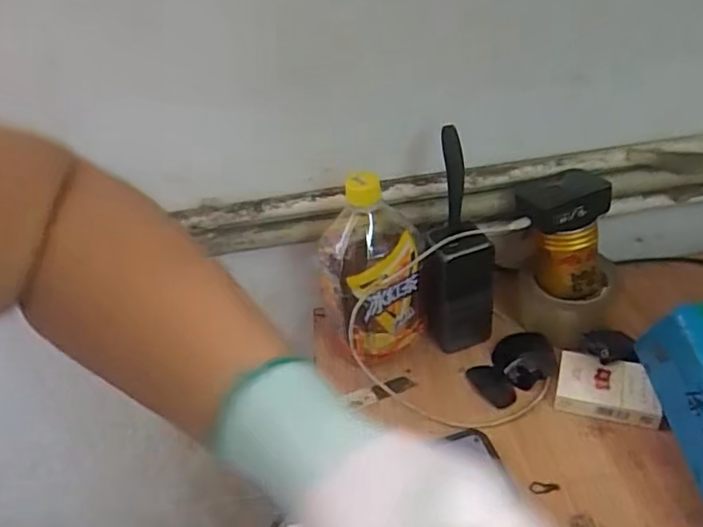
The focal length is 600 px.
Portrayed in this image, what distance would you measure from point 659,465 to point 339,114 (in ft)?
1.42

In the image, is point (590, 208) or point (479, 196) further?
point (479, 196)

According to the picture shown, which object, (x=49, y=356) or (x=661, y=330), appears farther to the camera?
(x=49, y=356)

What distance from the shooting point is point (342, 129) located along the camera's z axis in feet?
2.11

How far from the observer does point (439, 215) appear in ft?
2.01

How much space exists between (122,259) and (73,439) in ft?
2.15

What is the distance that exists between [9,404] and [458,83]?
0.68 m

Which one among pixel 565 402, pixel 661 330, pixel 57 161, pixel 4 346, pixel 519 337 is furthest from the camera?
pixel 4 346

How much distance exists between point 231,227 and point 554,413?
1.181ft

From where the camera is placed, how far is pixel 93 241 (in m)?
0.31

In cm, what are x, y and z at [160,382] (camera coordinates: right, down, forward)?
(-10.3, 6.4, 32.9)

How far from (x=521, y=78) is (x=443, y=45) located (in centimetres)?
13.9

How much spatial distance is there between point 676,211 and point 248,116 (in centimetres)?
48.5

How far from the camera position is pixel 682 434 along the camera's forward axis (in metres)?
0.45

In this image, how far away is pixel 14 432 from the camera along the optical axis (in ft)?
2.73

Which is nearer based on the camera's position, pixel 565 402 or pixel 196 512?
pixel 565 402

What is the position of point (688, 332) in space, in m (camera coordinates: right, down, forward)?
(0.244, 0.050, 0.427)

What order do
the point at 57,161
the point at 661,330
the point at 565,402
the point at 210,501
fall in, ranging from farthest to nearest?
the point at 210,501
the point at 565,402
the point at 661,330
the point at 57,161

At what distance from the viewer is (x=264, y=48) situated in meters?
0.48

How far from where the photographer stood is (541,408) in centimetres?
55.5

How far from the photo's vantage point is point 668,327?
45.1cm

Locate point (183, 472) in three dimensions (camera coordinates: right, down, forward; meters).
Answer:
(-0.257, 0.320, 0.933)

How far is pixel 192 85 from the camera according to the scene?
0.58 m
